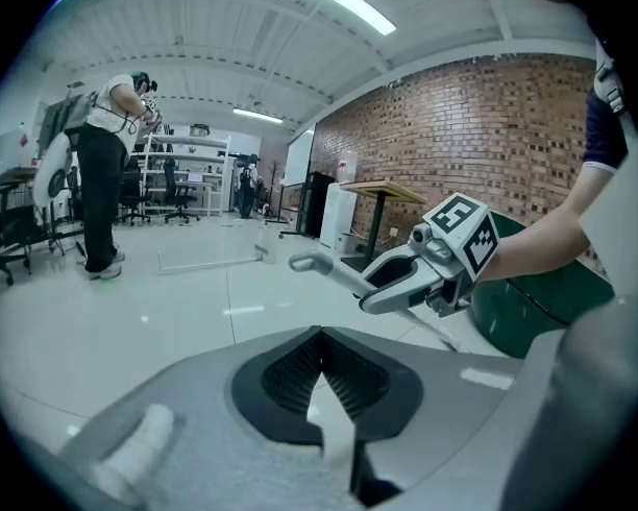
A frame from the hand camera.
**Question:** Estimate the distance from the camera to the surface at (197,237). Use m. Digits only.
**Answer:** 1.59

**Question:** How far is the surface at (197,237) to the surface at (210,142)? Use m. Digits only.
**Answer:** 3.03

**Question:** Give me the range from the camera to the surface at (210,142). Use m. Digits only.
**Answer:** 2.81

